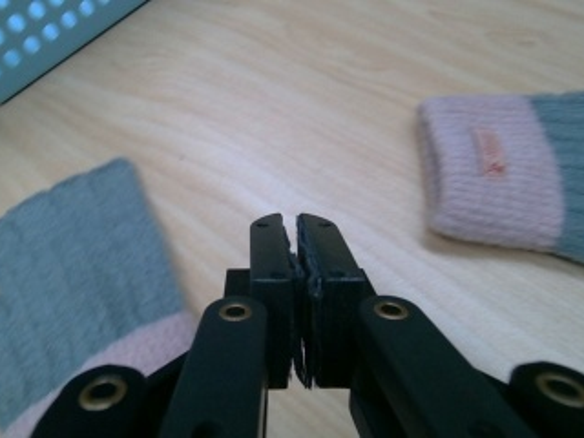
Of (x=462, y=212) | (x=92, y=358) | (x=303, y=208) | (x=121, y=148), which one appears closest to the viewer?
(x=92, y=358)

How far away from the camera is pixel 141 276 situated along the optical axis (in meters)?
0.176

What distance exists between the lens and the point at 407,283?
0.180 metres

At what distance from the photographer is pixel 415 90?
9.28 inches

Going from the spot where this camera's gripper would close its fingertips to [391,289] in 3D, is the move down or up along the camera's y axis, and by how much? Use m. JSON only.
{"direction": "down", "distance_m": 0.022}

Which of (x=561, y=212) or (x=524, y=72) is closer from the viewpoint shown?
(x=561, y=212)

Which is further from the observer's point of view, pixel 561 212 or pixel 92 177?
pixel 92 177

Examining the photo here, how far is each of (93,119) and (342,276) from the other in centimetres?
21.7

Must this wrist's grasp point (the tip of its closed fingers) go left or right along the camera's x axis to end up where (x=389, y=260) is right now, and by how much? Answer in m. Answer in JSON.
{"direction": "right", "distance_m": 0.046}

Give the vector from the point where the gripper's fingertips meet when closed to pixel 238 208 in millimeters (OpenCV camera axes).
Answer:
(-26, -14, 88)

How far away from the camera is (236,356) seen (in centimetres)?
5.9

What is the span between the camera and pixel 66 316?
16.7 cm

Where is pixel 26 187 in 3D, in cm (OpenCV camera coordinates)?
(-15.1, -1.8, 21.1)

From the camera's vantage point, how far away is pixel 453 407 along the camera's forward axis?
0.171 feet

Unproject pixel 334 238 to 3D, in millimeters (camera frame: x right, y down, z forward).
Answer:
(10, 4, 94)

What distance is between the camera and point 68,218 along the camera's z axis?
192 millimetres

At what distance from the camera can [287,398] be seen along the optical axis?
0.517ft

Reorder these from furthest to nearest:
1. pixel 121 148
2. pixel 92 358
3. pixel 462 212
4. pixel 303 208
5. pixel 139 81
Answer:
pixel 139 81 → pixel 121 148 → pixel 303 208 → pixel 462 212 → pixel 92 358

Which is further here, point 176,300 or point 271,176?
point 271,176

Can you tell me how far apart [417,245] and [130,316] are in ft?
0.438

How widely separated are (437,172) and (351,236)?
0.165ft

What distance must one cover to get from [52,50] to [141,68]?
60 mm

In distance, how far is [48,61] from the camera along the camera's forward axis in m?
0.250

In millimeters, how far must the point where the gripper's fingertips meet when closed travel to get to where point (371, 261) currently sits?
82

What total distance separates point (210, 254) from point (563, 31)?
0.250 meters

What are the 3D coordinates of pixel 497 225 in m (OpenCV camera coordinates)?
(0.088, 0.003, 0.178)

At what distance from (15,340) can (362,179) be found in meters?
0.178
